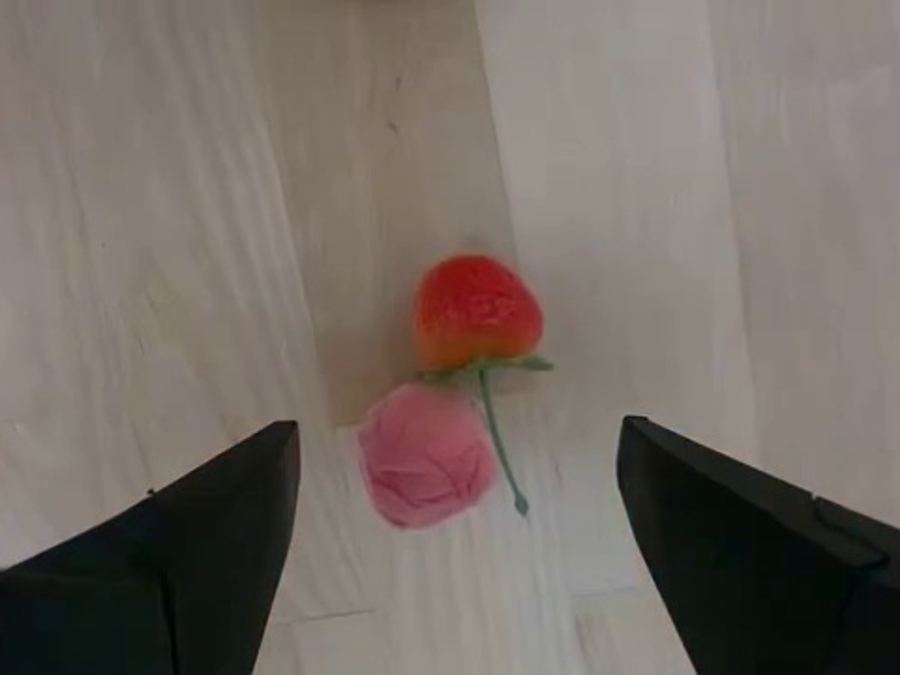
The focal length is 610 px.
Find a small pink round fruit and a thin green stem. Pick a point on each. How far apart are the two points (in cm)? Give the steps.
Small pink round fruit: pixel (422, 437), depth ≈ 12.1 cm
Thin green stem: pixel (484, 387), depth ≈ 13.4 cm
Difference in the image plane ≈ 1.7 cm
Depth difference = 13.4 - 12.1 = 1.3 cm
Distance = √(difference in the image plane² + depth difference²) = √(1.7² + 1.3²) = 2.1 cm
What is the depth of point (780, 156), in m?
0.129
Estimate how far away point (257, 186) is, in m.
0.135
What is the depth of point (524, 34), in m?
0.129
